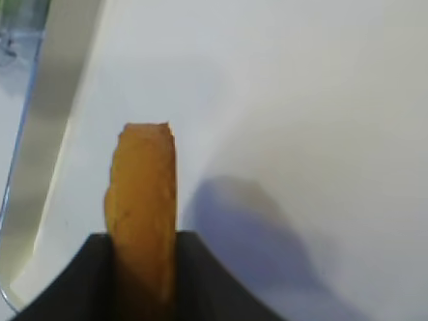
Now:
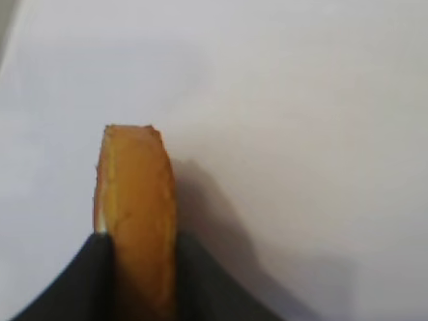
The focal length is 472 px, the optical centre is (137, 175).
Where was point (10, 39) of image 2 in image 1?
[98, 25]
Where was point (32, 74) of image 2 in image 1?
[121, 55]
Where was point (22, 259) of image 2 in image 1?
hidden
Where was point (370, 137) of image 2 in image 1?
out of view
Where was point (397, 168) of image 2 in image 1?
out of view
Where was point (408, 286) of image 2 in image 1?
out of view
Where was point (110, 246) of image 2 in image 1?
on the gripper
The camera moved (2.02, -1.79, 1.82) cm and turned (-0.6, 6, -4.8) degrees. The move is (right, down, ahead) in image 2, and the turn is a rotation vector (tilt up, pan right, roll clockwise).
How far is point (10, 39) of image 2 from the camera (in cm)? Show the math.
Match in image 1: (98, 25)
Lens distortion: small
Corrected for the turn = (98, 25) rotated by (0.6, -6, 4.8) degrees = (61, 13)
Shift in x = 61 - 10 = 51 px
Pixels from centre = 61 - 137 = -76 px
Depth = (focal length × move right - pixels from centre × move ahead) / shift = (472 × 2.02 - (-76) × 1.82) / 51 = (953.44 - (-138.32)) / 51 = 1091.76 / 51 = 21.4 cm
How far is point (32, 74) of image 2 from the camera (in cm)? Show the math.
Match in image 1: (121, 55)
Lens distortion: small
Corrected for the turn = (121, 55) rotated by (0.6, -6, 4.8) degrees = (82, 46)
Shift in x = 82 - 32 = 50 px
Pixels from centre = 82 - 137 = -55 px
Depth = (focal length × move right - pixels from centre × move ahead) / shift = (472 × 2.02 - (-55) × 1.82) / 50 = (953.44 - (-100.1)) / 50 = 1053.54 / 50 = 21.1 cm
